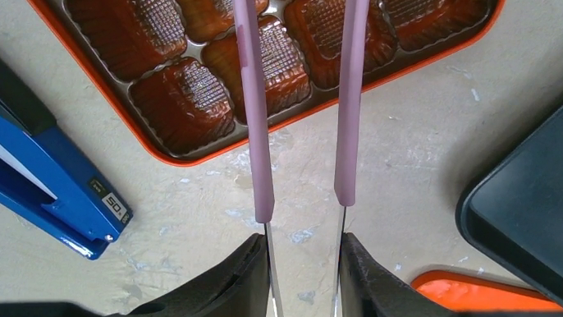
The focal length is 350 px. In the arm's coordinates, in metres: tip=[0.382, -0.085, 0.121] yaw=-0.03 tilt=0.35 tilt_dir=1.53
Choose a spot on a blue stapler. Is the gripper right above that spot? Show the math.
Blue stapler: pixel (32, 169)
Where the gripper would land: (310, 146)
Error right in the image ≈ -0.176 m
Error up in the image ≈ -0.007 m
Image right, in the arm's axes = (cos(yaw), sin(yaw)) = (cos(-0.03), sin(-0.03)) = (1.000, -0.030)
Image up, in the arm's axes = (-sin(yaw), cos(yaw)) = (0.030, 1.000)
Move = error right * image right + error up * image up = -0.176 * (1.000, -0.030) + (-0.007) * (0.030, 1.000) = (-0.176, -0.002) m
Goal = tip + move = (0.382, -0.085) + (-0.176, -0.002) = (0.206, -0.087) m
Distance to move = sqrt((-0.176)^2 + (-0.002)^2) = 0.176 m
Lined up (within 0.02 m)? 0.176 >= 0.02, so no
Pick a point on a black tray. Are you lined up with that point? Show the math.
Black tray: pixel (560, 213)
Where the gripper would land: (310, 146)
Error right in the image ≈ 0.192 m
Error up in the image ≈ -0.053 m
Image right, in the arm's axes = (cos(yaw), sin(yaw)) = (cos(-0.03), sin(-0.03)) = (1.000, -0.030)
Image up, in the arm's axes = (-sin(yaw), cos(yaw)) = (0.030, 1.000)
Move = error right * image right + error up * image up = 0.192 * (1.000, -0.030) + (-0.053) * (0.030, 1.000) = (0.190, -0.059) m
Goal = tip + move = (0.382, -0.085) + (0.190, -0.059) = (0.572, -0.144) m
Distance to move = sqrt(0.190^2 + (-0.059)^2) = 0.199 m
Lined up (within 0.02 m)? 0.199 >= 0.02, so no
